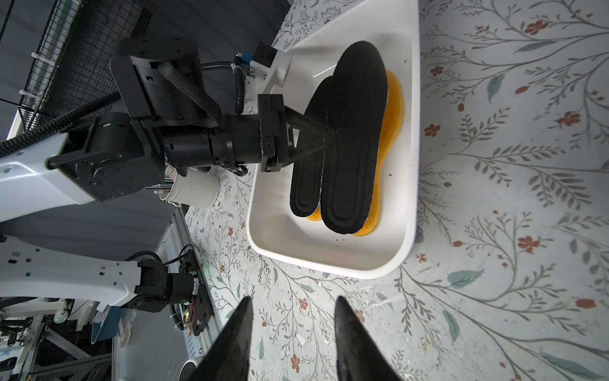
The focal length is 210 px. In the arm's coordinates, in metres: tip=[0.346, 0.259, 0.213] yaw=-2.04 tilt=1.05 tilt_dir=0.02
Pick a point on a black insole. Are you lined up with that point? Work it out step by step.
Black insole: at (358, 86)
Going straight down, the gripper lands at: (409, 297)
Gap right in the image: about 0.000 m
Gap up in the image: about 0.232 m
Image right, in the arm's axes = (cos(yaw), sin(yaw)) = (cos(-2.04), sin(-2.04)) = (-0.452, -0.892)
Image up, in the arm's axes = (-sin(yaw), cos(yaw)) = (0.892, -0.452)
Move = gap right * image right + gap up * image up = 0.000 * (-0.452, -0.892) + 0.232 * (0.892, -0.452) = (0.207, -0.105) m
Goal = tip + move = (0.346, 0.259) + (0.207, -0.105) = (0.553, 0.154) m
Length of the move = sqrt(0.207^2 + (-0.105)^2) = 0.232 m
Lined up (within 0.02 m)? 0.232 >= 0.02, so no
